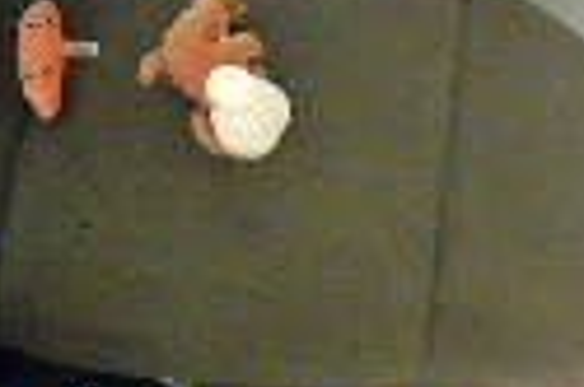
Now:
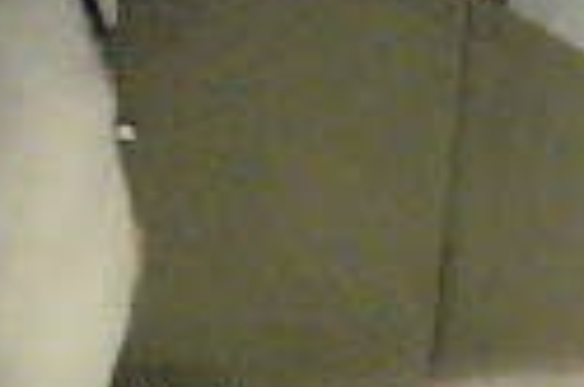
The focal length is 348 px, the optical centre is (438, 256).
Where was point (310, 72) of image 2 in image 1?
[297, 17]
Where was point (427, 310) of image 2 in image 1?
[418, 291]
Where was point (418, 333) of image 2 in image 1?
[407, 319]
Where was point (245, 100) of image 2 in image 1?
hidden
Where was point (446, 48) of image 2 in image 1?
[441, 14]
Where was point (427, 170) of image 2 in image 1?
[420, 129]
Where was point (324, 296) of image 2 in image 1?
[292, 260]
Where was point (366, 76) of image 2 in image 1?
[356, 28]
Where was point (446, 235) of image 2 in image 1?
[441, 204]
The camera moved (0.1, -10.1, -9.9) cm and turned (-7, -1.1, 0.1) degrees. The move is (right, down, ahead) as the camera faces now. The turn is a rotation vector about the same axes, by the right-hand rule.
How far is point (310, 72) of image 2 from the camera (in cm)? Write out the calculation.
In image 1: (297, 17)
Lens distortion: too large to triangulate
Depth: about 45.4 cm
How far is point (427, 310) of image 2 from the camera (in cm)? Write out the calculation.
In image 1: (418, 291)
Lens distortion: small
With the camera's turn undone = (418, 291) rotated by (7, 1.1, -0.1) degrees = (425, 248)
Shift in y = 248 - 310 = -62 px
Pixels from centre = 248 - 256 = -8 px
Depth = (focal length * move down - pixels from centre * move ahead) / shift = (348 * (-10.1) - (-8) * (-9.9)) / (-62) = (-3514.8 - 79.2) / (-62) = -3594 / (-62) = 58.0 cm
